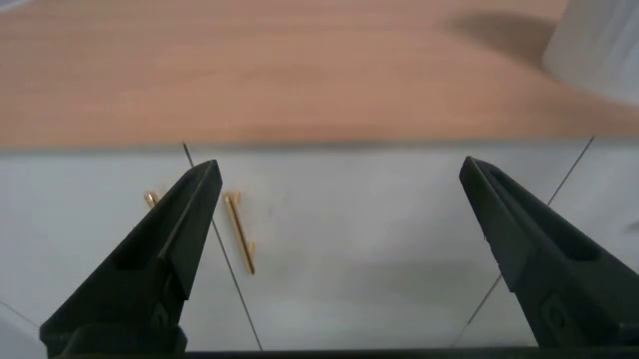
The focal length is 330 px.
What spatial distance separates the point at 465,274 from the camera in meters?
0.480

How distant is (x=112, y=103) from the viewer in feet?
1.022

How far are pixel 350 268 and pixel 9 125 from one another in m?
0.406

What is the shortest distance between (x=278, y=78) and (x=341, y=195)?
5.54 inches

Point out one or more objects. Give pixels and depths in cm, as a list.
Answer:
- holder (598,45): 28.3 cm

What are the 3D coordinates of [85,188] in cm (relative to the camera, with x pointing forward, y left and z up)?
(33.1, 24.4, -0.6)

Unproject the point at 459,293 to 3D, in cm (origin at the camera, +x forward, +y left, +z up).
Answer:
(52.7, -22.7, -18.0)

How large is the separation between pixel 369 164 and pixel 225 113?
142 millimetres

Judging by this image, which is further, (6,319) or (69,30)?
(6,319)

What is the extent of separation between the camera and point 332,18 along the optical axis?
1.574 ft

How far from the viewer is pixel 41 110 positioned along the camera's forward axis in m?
0.306

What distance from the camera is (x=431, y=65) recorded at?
353 mm

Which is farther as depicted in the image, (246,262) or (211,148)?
(246,262)

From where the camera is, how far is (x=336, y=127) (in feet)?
0.892

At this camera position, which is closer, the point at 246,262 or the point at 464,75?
the point at 464,75

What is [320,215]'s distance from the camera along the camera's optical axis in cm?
36.9

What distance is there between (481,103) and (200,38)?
358 mm

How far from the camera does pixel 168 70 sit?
360 mm
